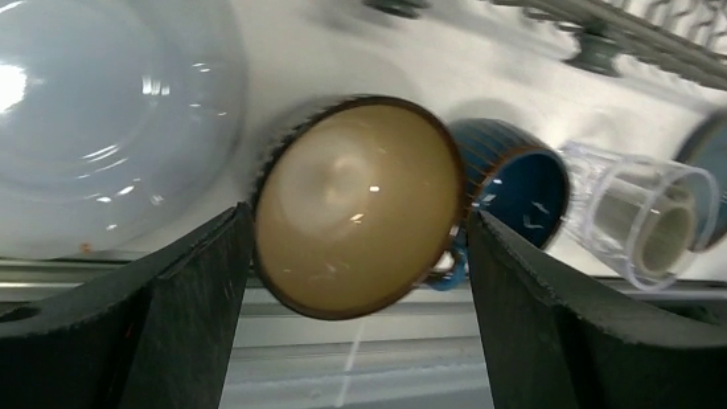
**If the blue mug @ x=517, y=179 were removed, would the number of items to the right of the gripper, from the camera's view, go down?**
Yes

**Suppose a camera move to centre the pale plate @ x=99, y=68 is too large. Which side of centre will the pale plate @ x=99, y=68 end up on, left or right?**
Right

